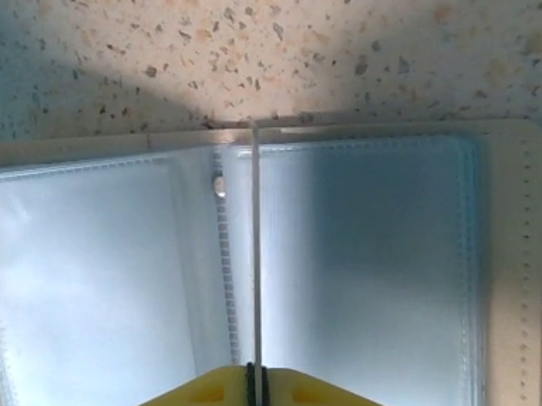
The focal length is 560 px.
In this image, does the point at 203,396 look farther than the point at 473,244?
No

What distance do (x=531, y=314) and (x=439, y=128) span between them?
0.150 feet

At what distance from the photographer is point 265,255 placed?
0.488 feet

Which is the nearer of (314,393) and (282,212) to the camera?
(314,393)

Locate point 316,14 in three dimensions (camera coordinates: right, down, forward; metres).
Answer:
(0.011, -0.045, 0.132)

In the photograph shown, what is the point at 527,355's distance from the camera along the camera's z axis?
0.413 feet

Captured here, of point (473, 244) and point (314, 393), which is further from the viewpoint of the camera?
point (473, 244)

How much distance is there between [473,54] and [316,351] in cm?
8.4

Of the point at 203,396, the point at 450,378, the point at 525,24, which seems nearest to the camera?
the point at 203,396

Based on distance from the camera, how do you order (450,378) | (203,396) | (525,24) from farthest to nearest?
(450,378)
(525,24)
(203,396)

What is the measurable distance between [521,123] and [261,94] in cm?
6.2

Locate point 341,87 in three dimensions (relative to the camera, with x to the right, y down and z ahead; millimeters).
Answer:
(17, -28, 133)

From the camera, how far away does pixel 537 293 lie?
0.401ft

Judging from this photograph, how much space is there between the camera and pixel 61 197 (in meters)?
0.133

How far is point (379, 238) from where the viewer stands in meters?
0.135

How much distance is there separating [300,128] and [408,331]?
0.057 m

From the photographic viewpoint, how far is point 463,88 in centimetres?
12.1

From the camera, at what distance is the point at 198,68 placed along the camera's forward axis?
0.496ft

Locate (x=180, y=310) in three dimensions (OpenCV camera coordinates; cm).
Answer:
(-2.3, 2.8, 14.3)

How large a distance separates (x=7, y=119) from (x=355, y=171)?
0.425ft

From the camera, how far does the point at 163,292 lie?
0.140 metres

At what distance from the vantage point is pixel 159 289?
0.140 meters

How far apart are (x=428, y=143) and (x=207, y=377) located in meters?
0.072
